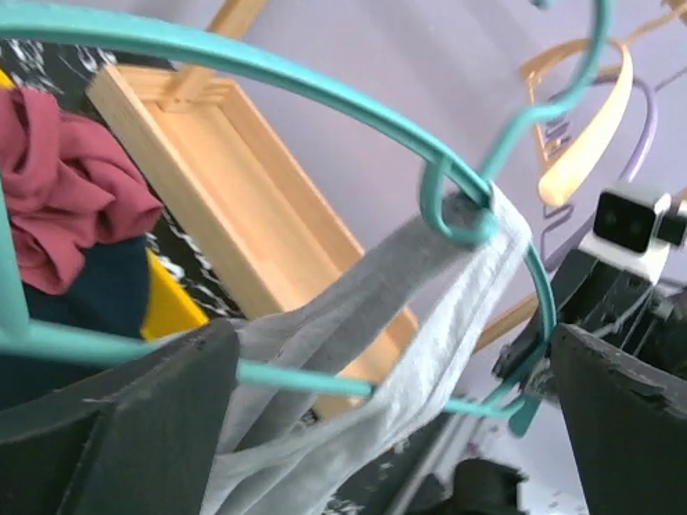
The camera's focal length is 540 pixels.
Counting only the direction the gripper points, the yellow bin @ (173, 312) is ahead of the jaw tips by 22 cm.
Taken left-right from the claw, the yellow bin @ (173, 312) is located 22 cm left.
